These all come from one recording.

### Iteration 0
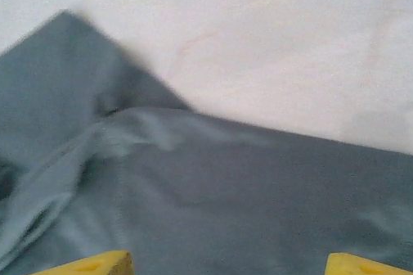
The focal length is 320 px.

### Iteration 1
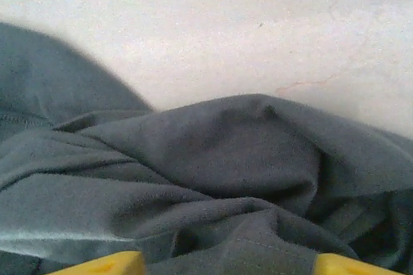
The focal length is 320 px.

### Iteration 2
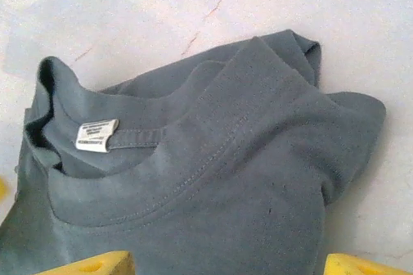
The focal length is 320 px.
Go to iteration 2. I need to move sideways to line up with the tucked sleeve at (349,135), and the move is 5.0 cm right.
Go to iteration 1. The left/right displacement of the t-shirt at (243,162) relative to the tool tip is 0.6 cm right.
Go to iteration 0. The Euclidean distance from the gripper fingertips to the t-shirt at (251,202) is 8.2 cm.
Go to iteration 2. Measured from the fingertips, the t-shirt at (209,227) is 4.2 cm away.
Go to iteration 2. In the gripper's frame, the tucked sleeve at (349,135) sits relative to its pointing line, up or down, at 1.9 cm up.
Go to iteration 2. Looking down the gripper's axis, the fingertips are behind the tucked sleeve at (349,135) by 5.3 cm.
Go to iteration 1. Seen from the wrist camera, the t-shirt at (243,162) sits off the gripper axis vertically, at 0.4 cm up.
